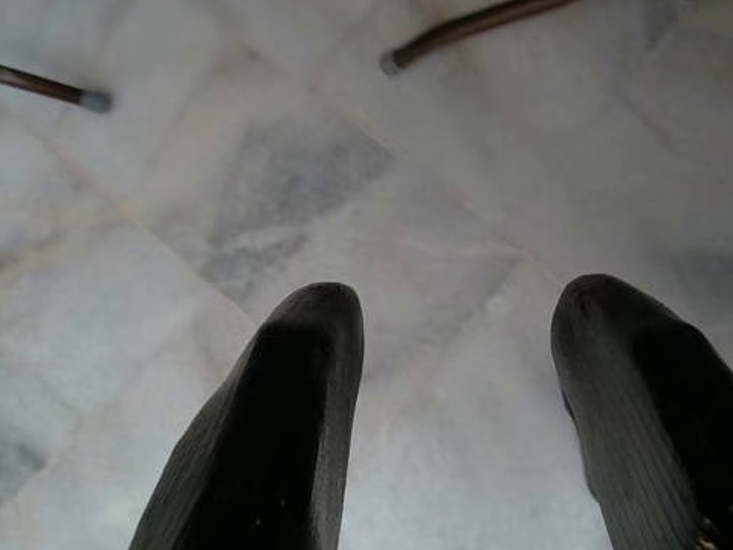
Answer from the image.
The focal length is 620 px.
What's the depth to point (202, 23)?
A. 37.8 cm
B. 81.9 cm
B
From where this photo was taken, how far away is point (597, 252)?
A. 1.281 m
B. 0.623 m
B
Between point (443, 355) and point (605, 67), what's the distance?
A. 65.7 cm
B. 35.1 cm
B
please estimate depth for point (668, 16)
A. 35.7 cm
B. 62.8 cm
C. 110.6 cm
B
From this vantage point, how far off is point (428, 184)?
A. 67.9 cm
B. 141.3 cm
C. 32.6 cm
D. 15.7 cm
A
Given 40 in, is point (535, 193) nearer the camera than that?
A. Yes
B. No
A
